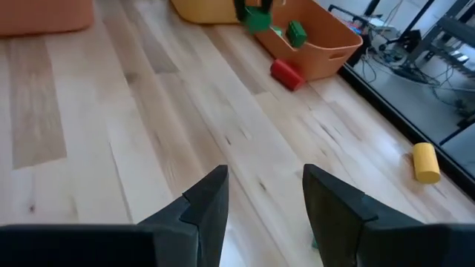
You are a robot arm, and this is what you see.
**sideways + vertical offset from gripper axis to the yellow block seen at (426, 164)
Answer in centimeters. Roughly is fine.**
Move the gripper 26 centimeters to the right and 11 centimeters down.

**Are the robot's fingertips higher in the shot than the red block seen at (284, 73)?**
No.

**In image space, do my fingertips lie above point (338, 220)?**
Yes.

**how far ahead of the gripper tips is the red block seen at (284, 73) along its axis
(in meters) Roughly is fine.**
Looks like 0.34 meters.

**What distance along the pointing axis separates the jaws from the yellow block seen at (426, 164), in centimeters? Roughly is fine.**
22 centimeters in the pointing direction.

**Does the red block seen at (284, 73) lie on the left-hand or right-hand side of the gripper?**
Looks like right.

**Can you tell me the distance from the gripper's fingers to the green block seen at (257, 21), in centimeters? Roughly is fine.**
About 25 centimeters.

